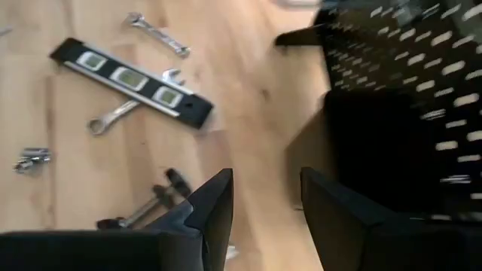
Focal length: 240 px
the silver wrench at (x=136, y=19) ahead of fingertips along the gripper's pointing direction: 31 cm
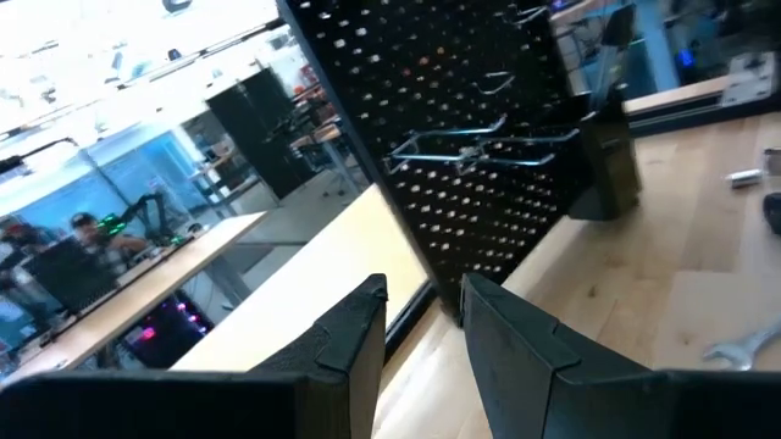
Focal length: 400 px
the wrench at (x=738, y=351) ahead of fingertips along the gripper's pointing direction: 15 cm
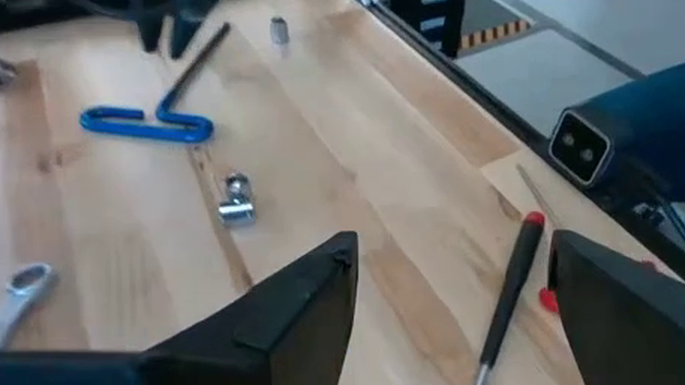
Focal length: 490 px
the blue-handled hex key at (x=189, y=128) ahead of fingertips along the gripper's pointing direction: 27 cm
